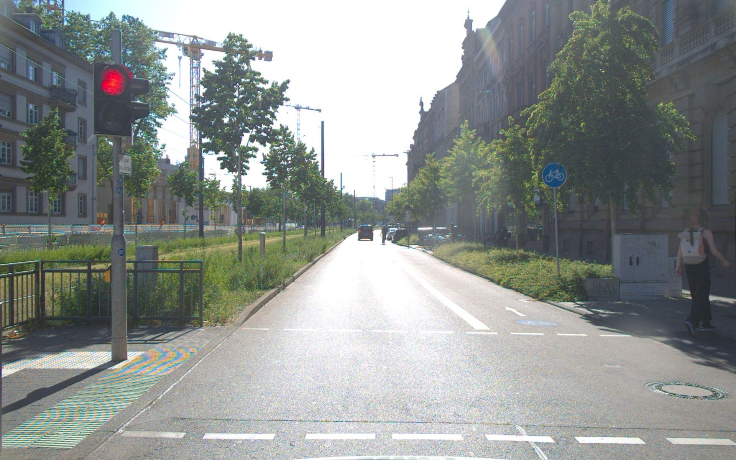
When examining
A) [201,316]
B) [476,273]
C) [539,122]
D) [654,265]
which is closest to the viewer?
[201,316]

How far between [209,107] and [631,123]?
33.7 ft

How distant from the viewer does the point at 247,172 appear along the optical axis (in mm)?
16699

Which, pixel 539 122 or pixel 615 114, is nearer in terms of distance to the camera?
pixel 615 114

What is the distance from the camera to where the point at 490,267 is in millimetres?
21946

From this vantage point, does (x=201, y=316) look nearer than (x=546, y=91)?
Yes

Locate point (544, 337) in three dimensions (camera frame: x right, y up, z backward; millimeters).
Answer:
(2481, -1540, -9033)

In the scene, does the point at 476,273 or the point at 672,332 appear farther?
the point at 476,273

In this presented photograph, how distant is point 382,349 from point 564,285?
8.23 meters

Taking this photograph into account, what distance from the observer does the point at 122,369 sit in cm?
658

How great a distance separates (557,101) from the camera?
1653 centimetres

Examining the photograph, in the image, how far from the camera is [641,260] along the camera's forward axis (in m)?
14.3

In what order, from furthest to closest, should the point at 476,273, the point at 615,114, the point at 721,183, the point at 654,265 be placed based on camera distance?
the point at 476,273 > the point at 721,183 > the point at 615,114 > the point at 654,265

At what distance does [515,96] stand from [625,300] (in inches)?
1280

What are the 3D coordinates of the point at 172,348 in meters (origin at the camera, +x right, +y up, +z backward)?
(-2.50, -1.45, -7.68)

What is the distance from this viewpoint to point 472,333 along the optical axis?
936 cm

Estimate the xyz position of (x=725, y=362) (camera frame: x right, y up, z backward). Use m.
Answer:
(4.29, -1.59, -7.55)

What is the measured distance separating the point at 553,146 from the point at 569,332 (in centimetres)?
711

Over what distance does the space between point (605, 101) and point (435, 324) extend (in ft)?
29.1

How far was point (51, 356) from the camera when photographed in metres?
7.29

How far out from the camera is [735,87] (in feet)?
57.5

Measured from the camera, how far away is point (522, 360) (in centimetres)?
738

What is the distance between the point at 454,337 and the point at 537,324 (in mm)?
2307
